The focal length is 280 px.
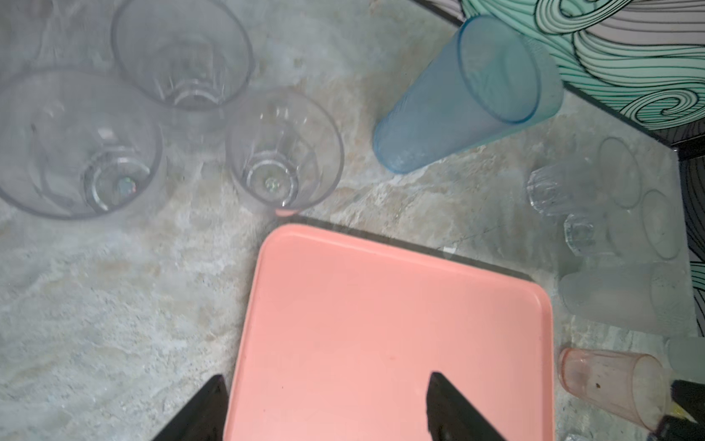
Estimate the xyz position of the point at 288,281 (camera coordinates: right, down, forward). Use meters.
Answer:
(-0.062, 0.054, 0.265)

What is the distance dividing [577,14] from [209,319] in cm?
61.7

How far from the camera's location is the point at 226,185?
0.26 meters

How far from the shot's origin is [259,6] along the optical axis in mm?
301

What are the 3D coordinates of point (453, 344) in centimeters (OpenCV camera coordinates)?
(11.2, 13.1, 33.1)

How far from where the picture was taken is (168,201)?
0.23 metres

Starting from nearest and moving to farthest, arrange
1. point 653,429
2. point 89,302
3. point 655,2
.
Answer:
point 89,302, point 653,429, point 655,2

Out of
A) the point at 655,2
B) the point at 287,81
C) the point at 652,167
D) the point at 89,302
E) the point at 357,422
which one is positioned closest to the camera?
the point at 89,302

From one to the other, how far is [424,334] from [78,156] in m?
0.36

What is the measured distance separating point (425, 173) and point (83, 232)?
0.34 m

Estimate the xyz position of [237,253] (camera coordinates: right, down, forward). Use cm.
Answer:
(-10.6, 2.8, 25.1)

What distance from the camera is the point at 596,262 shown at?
0.47 m

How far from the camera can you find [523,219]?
41.3cm

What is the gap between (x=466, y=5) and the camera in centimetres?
44.1

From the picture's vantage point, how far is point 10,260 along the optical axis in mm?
186

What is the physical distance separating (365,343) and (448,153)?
0.19 m

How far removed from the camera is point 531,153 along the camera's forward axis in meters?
0.45

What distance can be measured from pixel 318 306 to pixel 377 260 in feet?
0.26

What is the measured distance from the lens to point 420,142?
267 millimetres

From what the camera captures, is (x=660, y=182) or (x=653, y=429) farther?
(x=660, y=182)

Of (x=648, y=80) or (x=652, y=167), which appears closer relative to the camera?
(x=648, y=80)

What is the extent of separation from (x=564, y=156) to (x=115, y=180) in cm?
59.2

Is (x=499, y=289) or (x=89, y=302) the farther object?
(x=499, y=289)
